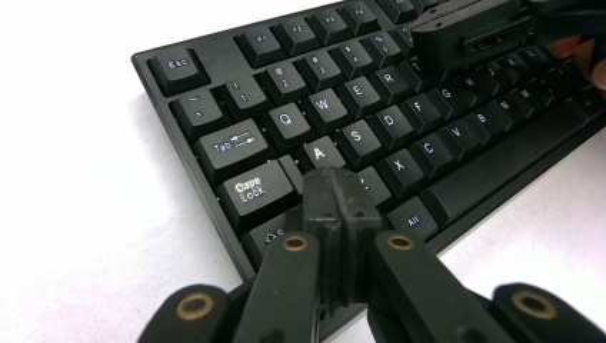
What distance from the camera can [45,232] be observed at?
0.350 ft

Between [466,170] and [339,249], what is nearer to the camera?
[339,249]

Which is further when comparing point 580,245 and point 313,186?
point 580,245

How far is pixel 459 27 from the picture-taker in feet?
0.429

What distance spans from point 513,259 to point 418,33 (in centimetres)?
11.3

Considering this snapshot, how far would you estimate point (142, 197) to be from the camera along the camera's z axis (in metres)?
0.119

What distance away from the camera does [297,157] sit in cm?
12.2

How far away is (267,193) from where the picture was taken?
110 millimetres

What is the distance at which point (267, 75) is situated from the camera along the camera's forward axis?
0.429 feet

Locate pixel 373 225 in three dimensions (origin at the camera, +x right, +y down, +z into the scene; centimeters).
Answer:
(1.7, 1.3, 7.4)

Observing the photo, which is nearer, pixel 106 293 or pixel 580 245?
pixel 106 293

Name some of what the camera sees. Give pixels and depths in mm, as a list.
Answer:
- keyboard (372, 107): 138 mm

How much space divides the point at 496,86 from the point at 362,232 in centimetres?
13.7

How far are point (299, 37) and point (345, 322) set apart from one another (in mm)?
118

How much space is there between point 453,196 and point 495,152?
0.036 metres

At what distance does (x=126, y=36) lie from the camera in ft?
0.486

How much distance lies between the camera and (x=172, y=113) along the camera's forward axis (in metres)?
0.120

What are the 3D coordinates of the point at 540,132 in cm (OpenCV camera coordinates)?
(12.1, -2.0, 15.6)
